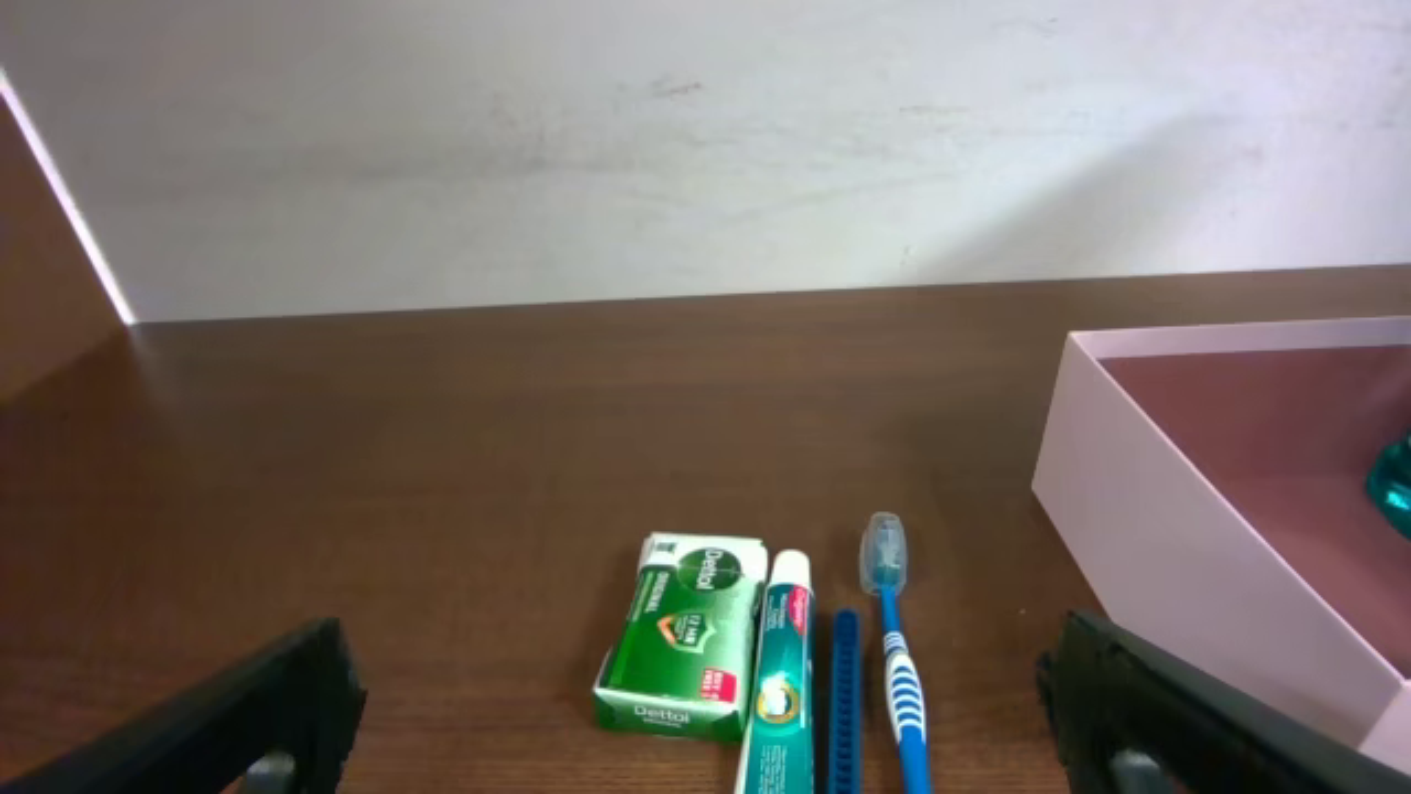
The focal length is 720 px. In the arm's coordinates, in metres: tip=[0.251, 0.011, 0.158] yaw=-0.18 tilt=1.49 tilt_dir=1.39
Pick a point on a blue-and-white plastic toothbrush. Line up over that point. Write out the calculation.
Blue-and-white plastic toothbrush: at (885, 541)
Where the gripper would land: below the image
Error right in the image ≈ 0.074 m
Error up in the image ≈ 0.182 m
Image right, in the arm's axes = (cos(yaw), sin(yaw)) = (cos(-0.18), sin(-0.18)) = (0.984, -0.179)
Image up, in the arm's axes = (-sin(yaw), cos(yaw)) = (0.179, 0.984)
Move = error right × image right + error up × image up = 0.074 × (0.984, -0.179) + 0.182 × (0.179, 0.984) = (0.105, 0.166) m
Target = tip + move = (0.251, 0.011) + (0.105, 0.166) = (0.356, 0.177) m
Length of the move = √(0.105² + 0.166²) = 0.196 m
Lined up already (within 0.02 m)? 0.196 ≥ 0.02, so no
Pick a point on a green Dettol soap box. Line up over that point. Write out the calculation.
Green Dettol soap box: at (673, 676)
Where the gripper would land: below the image
Error right in the image ≈ -0.019 m
Error up in the image ≈ 0.110 m
Image right, in the arm's axes = (cos(yaw), sin(yaw)) = (cos(-0.18), sin(-0.18)) = (0.984, -0.179)
Image up, in the arm's axes = (-sin(yaw), cos(yaw)) = (0.179, 0.984)
Move = error right × image right + error up × image up = -0.019 × (0.984, -0.179) + 0.110 × (0.179, 0.984) = (0.001, 0.112) m
Target = tip + move = (0.251, 0.011) + (0.001, 0.112) = (0.252, 0.123) m
Length of the move = √(0.001² + 0.112²) = 0.112 m
Lined up already (within 0.02 m)? 0.112 ≥ 0.02, so no
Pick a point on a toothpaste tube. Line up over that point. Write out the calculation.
Toothpaste tube: at (777, 759)
Where the gripper would land: below the image
Error right in the image ≈ 0.017 m
Error up in the image ≈ 0.084 m
Image right, in the arm's axes = (cos(yaw), sin(yaw)) = (cos(-0.18), sin(-0.18)) = (0.984, -0.179)
Image up, in the arm's axes = (-sin(yaw), cos(yaw)) = (0.179, 0.984)
Move = error right × image right + error up × image up = 0.017 × (0.984, -0.179) + 0.084 × (0.179, 0.984) = (0.032, 0.080) m
Target = tip + move = (0.251, 0.011) + (0.032, 0.080) = (0.283, 0.091) m
Length of the move = √(0.032² + 0.080²) = 0.086 m
Lined up already (within 0.02 m)? 0.086 ≥ 0.02, so no
